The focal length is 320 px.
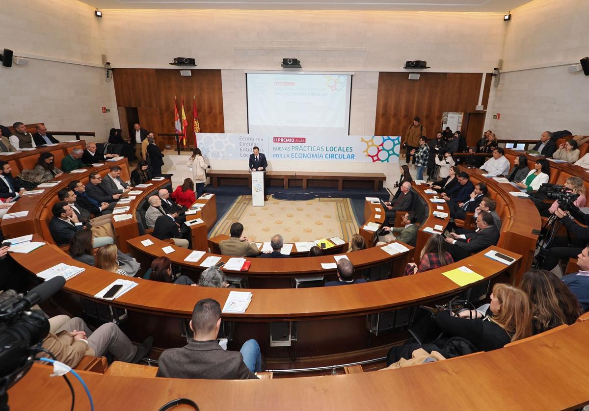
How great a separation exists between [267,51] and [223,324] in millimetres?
10316

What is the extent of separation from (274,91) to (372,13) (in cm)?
404

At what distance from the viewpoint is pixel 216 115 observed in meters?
11.7

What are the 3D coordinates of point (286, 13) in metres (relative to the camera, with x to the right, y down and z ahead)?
(-0.25, -6.34, 10.62)

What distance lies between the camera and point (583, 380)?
5.59 ft

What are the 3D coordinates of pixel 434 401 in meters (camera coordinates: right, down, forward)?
(0.69, 0.96, 1.58)

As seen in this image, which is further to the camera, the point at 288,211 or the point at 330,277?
the point at 288,211

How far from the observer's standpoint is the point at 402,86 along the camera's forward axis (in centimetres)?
1124

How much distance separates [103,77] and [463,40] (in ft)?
41.1

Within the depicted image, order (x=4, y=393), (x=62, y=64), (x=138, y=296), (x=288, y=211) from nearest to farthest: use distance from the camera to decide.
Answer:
(x=4, y=393), (x=138, y=296), (x=288, y=211), (x=62, y=64)

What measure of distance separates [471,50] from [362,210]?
720 centimetres

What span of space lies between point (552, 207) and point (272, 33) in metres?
9.64

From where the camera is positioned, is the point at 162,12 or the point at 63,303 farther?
the point at 162,12

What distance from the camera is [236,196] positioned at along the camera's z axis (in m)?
9.25

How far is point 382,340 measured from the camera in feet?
10.6

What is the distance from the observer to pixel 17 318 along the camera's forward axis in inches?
42.2

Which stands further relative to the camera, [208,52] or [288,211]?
[208,52]

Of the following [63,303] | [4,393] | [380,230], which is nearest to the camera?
[4,393]

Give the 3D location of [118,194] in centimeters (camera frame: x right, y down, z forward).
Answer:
(-363, -22, 662)

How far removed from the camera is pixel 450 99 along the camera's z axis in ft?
37.0

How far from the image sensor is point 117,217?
5414mm

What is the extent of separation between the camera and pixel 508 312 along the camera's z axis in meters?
2.36

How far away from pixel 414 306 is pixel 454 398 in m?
1.55
